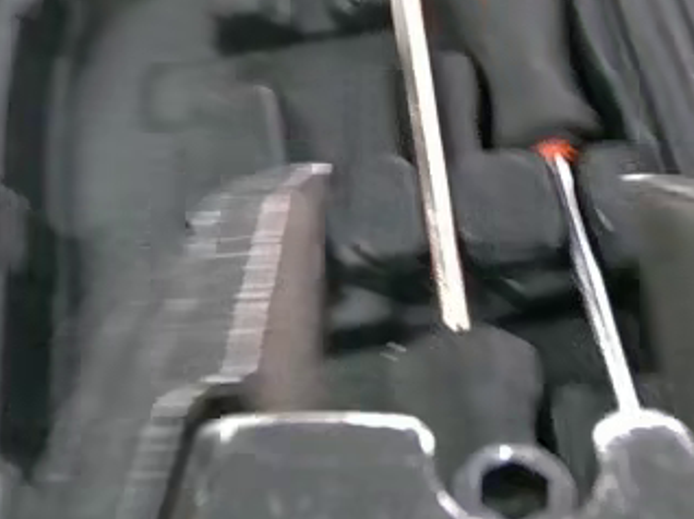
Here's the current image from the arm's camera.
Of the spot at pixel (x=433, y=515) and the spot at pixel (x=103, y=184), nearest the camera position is the spot at pixel (x=433, y=515).
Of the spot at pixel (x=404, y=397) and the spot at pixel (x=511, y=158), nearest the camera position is the spot at pixel (x=404, y=397).
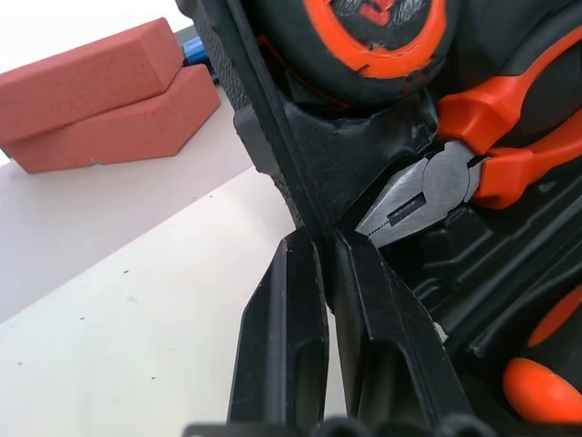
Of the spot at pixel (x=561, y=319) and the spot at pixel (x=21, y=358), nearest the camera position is the spot at pixel (x=561, y=319).
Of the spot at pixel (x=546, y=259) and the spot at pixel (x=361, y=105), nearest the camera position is the spot at pixel (x=361, y=105).
